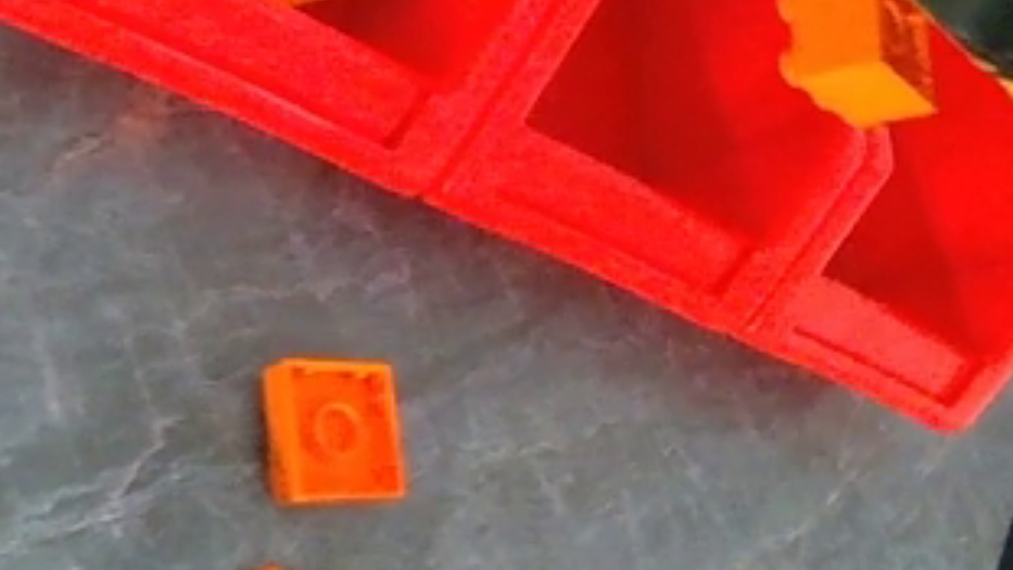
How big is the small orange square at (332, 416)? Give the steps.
Real size ≈ 3.3 cm
Edge pixels: (329, 360), (337, 503)
Size in the image = sqrt((337 - 329)^2 + (503 - 360)^2) = 143 px
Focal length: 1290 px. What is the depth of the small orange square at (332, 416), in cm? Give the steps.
Distance from the camera = focal length * real size / size in the image = 1290 * 3.3 / 143 = 29.8 cm
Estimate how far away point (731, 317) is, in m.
0.373
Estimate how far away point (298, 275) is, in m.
0.323
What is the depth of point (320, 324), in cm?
32.1
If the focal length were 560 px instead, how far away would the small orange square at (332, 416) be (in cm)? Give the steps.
Distance from the camera = focal length * real size / size in the image = 560 * 3.3 / 143 = 12.9 cm
